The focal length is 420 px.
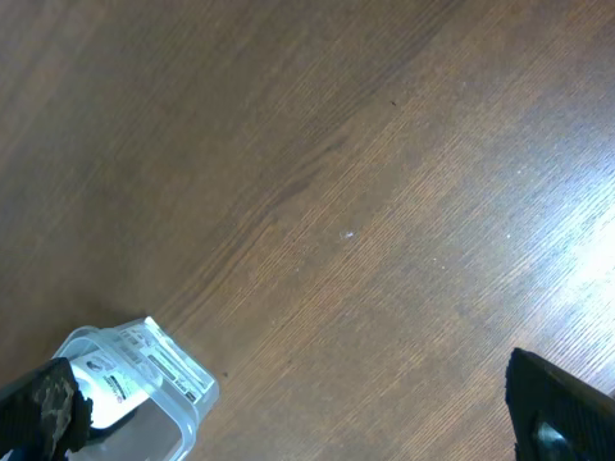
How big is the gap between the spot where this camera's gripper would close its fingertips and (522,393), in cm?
5.2

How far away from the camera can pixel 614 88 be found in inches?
13.97

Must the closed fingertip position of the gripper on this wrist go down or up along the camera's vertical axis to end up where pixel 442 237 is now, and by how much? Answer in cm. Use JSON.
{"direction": "up", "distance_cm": 2.8}

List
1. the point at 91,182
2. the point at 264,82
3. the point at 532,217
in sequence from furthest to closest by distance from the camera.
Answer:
the point at 91,182 → the point at 264,82 → the point at 532,217

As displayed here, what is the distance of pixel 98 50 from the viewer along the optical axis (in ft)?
1.358

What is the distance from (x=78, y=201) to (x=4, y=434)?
41.0 cm

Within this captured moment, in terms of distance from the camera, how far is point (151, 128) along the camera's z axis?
0.408 meters

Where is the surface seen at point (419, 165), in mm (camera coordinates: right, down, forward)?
(98, -57, 376)

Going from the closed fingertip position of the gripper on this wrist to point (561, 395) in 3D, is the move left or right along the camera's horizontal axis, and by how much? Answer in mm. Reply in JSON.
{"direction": "right", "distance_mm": 53}

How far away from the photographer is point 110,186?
16.40 inches

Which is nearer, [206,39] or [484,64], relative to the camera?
[484,64]

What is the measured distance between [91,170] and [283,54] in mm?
231

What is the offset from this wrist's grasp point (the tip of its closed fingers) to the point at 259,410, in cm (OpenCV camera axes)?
(-4.0, 14.1, 30.9)

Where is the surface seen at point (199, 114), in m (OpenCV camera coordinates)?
(-0.107, -0.114, 0.401)

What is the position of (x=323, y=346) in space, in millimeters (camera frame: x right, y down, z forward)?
(14, 109, 392)

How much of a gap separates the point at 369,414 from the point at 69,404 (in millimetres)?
352

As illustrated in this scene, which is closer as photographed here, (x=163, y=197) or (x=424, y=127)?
(x=424, y=127)

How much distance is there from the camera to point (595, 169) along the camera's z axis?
359 millimetres

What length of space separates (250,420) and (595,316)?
31.9cm

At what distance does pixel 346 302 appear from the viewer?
1.274ft

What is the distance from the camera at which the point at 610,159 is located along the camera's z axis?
357 mm

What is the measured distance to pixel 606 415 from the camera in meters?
0.070

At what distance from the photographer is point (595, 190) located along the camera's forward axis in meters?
0.359

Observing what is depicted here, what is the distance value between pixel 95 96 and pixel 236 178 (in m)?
0.178

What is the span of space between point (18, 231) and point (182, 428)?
29.8 cm

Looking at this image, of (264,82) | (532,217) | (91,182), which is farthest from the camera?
(91,182)

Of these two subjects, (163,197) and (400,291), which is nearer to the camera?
(400,291)
